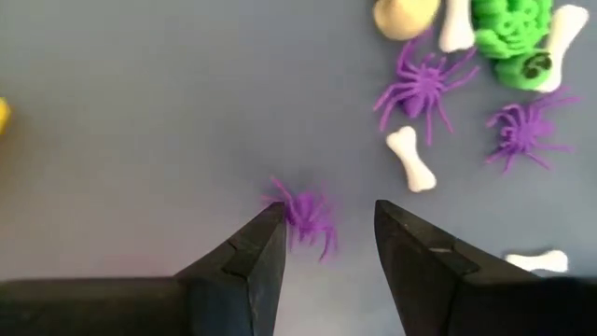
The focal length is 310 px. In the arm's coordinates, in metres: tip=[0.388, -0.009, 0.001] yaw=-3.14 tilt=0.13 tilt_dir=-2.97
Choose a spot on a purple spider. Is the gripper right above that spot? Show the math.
Purple spider: pixel (305, 215)
Spot straight below the gripper: (324, 213)
Offset right in the image: about -0.007 m
Offset up in the image: about -0.001 m
Image right, in the arm's axes = (cos(yaw), sin(yaw)) = (cos(-3.14), sin(-3.14)) = (-1.000, -0.002)
Image up, in the arm's axes = (-sin(yaw), cos(yaw)) = (0.002, -1.000)
Move = offset right * image right + offset up * image up = -0.007 * (-1.000, -0.002) + (-0.001) * (0.002, -1.000) = (0.007, 0.001) m
New position = tip + move = (0.388, -0.009) + (0.007, 0.001) = (0.395, -0.008) m
Distance to move = sqrt(0.007^2 + 0.001^2) = 0.007 m
Lined up (within 0.02 m)? 0.007 < 0.02, so yes
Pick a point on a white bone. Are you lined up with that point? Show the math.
White bone: pixel (410, 159)
Spot straight below the gripper: (324, 213)
Offset right in the image: about 0.028 m
Offset up in the image: about 0.022 m
Image right, in the arm's axes = (cos(yaw), sin(yaw)) = (cos(-3.14), sin(-3.14)) = (-1.000, -0.002)
Image up, in the arm's axes = (-sin(yaw), cos(yaw)) = (0.002, -1.000)
Move = offset right * image right + offset up * image up = 0.028 * (-1.000, -0.002) + 0.022 * (0.002, -1.000) = (-0.028, -0.022) m
New position = tip + move = (0.388, -0.009) + (-0.028, -0.022) = (0.360, -0.031) m
Distance to move = sqrt((-0.028)^2 + (-0.022)^2) = 0.036 m
Lined up (within 0.02 m)? 0.036 >= 0.02, so no
